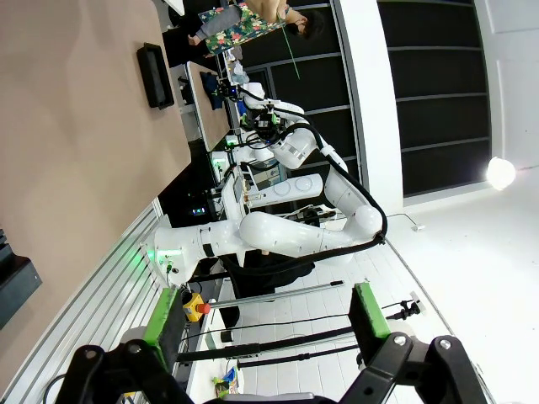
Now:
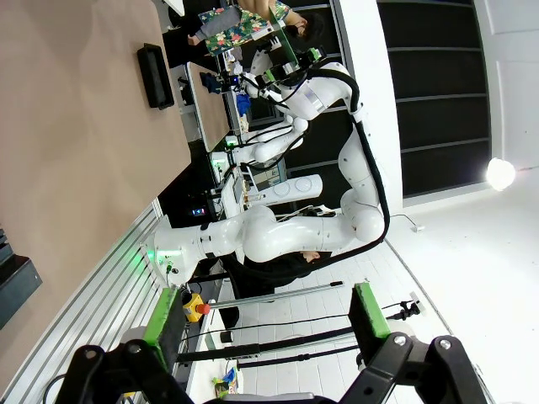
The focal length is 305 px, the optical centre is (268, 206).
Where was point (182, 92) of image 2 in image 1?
[182, 91]
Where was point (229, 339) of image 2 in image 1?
[229, 339]
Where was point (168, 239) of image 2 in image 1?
[168, 239]
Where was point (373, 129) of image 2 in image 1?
[373, 128]
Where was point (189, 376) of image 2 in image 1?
[189, 376]
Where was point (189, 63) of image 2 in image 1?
[189, 62]
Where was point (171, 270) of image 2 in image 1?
[171, 270]
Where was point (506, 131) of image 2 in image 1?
[506, 131]
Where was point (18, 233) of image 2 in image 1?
[17, 233]
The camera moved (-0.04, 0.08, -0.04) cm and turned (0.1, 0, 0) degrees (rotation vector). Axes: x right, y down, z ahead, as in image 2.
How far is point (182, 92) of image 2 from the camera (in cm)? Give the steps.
Match in image 1: (182, 91)
Lens distortion: too large to triangulate
Estimated depth ≈ 391.8 cm
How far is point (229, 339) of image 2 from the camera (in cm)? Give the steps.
Match in image 1: (229, 339)
Lens distortion: too large to triangulate
Estimated depth ≈ 128.6 cm
